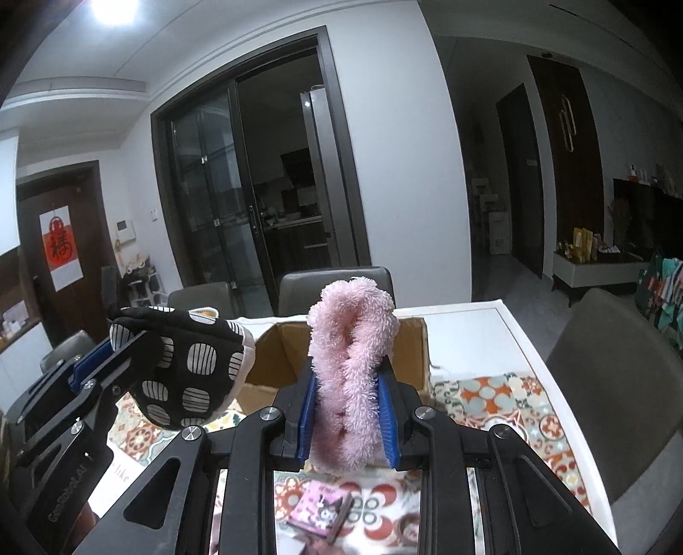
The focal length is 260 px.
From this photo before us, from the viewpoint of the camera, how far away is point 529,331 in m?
1.538

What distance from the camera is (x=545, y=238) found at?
202.1 centimetres

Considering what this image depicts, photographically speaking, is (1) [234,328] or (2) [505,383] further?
(2) [505,383]

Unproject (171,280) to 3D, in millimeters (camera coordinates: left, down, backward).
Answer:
(1475, -118, -1892)

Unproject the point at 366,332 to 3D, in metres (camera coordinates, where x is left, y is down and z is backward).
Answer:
(-0.009, 0.016, -0.107)

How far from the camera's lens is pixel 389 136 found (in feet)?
3.916

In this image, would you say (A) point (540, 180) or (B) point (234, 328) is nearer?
(B) point (234, 328)

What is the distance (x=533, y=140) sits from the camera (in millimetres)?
1762

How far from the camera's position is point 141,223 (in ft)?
5.719

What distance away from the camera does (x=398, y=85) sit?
41.66 inches

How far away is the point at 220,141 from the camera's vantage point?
146.8cm

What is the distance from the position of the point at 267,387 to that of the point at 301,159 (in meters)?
3.616

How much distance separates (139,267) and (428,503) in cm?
246.7

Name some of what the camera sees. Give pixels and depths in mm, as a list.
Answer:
- box (273, 363): 385 mm
- mitt (179, 367): 118 mm
- fluffy pink cloth (352, 354): 105 mm

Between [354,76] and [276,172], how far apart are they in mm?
2594

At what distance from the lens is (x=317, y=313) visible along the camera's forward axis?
0.111m

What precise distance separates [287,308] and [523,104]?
114.51 inches

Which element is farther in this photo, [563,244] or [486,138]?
[486,138]
